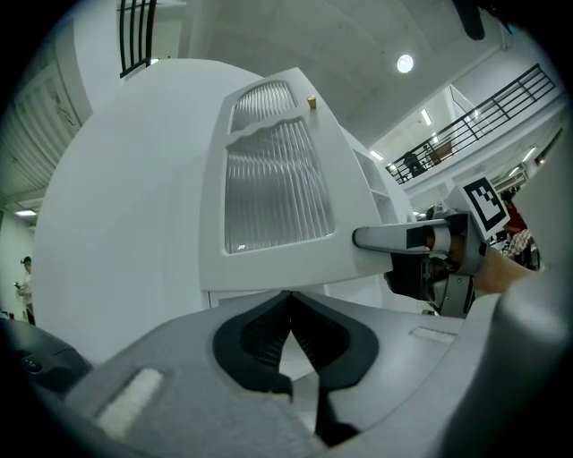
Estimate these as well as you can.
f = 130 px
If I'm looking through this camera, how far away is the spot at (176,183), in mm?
Approx. 264 millimeters.
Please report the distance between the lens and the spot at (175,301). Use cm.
Approx. 18.7 centimeters.
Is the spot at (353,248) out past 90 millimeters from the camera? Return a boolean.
True
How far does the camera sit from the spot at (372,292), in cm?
Approx. 74.6 centimeters.
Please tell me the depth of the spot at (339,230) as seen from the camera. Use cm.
Approx. 15.7 centimeters.
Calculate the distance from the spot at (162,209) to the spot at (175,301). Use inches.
Approx. 7.5 inches.
